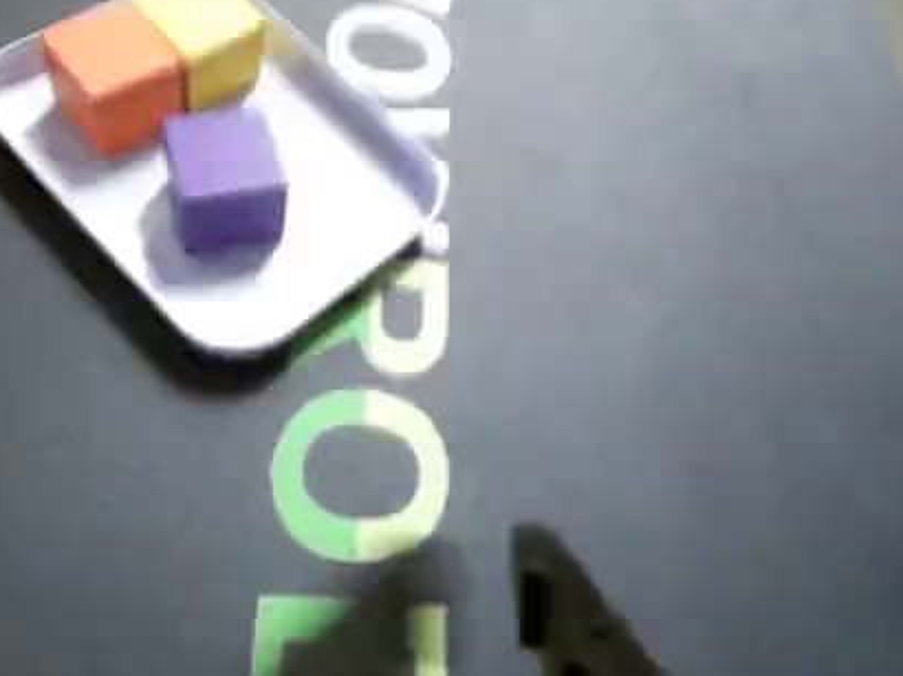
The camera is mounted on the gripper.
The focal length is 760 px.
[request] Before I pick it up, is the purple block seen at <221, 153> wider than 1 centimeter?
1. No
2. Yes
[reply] 2. Yes
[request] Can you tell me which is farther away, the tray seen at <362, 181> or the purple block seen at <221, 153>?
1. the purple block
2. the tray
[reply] 2. the tray
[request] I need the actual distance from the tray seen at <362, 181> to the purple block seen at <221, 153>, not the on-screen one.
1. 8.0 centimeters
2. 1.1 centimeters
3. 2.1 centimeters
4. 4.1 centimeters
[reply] 4. 4.1 centimeters
